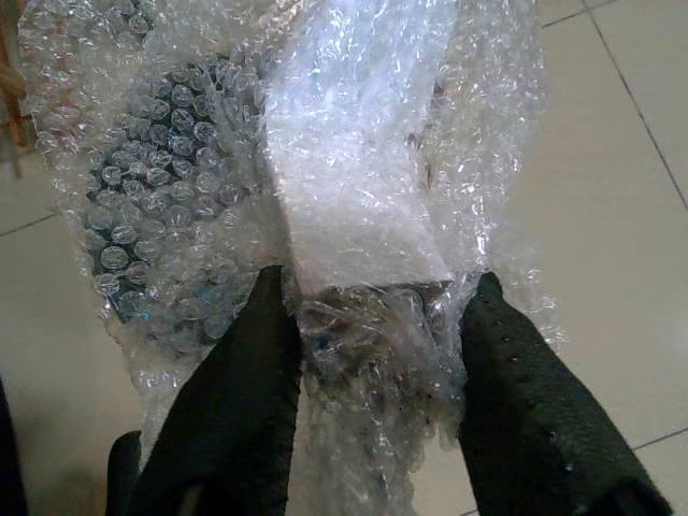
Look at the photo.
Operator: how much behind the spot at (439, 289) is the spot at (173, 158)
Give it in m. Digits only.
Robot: 0.055
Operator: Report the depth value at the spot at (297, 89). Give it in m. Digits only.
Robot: 0.091
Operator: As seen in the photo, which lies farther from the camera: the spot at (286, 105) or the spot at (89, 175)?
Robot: spot at (89, 175)
